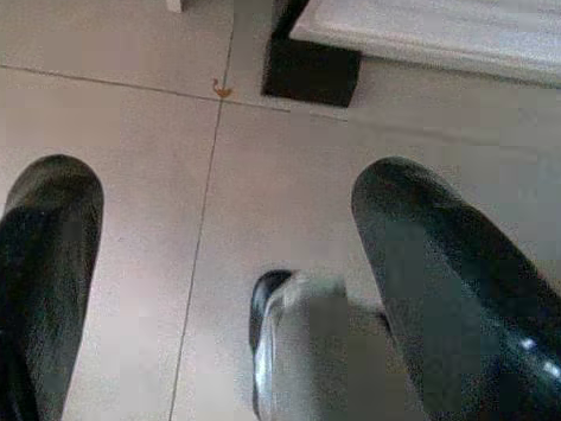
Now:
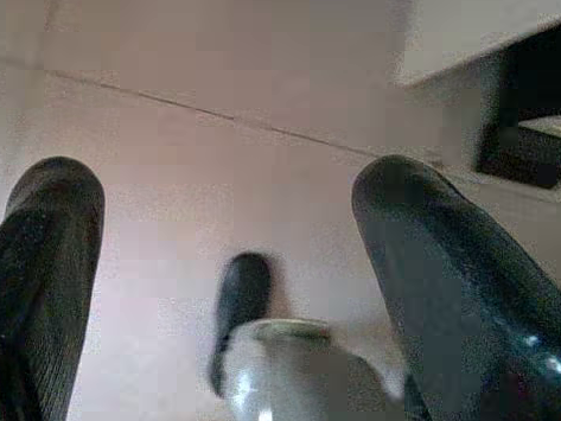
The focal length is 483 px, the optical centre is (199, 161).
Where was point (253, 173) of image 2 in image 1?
[22, 120]
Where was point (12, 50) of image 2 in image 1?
out of view
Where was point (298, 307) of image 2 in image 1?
hidden
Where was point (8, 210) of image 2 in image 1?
on the gripper
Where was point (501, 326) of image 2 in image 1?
on the gripper
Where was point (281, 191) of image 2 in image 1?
[55, 137]
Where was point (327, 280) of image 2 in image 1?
[113, 228]
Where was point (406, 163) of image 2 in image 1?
on the gripper
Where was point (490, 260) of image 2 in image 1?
on the gripper
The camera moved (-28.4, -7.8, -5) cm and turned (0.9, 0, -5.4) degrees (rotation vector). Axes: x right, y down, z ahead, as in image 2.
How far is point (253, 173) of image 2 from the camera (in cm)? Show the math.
Match in image 1: (22, 120)
Lens distortion: small
Without the rotation = (22, 120) rotated by (-0.9, 0, 5.4) degrees = (27, 111)
Disparity in x = 27 - 253 = -226 px
Pixels from centre = 27 - 199 = -172 px
Depth = (focal length * move right - pixels from centre * move ahead) / disparity = (483 * (-28.4) - (-172) * (-5)) / (-226) = (-13717.2 - 860) / (-226) = -14577.2 / (-226) = 64.5 cm
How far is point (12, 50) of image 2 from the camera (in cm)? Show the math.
Match in image 1: out of view, so can't triangulate
Depth: about 64.5 cm
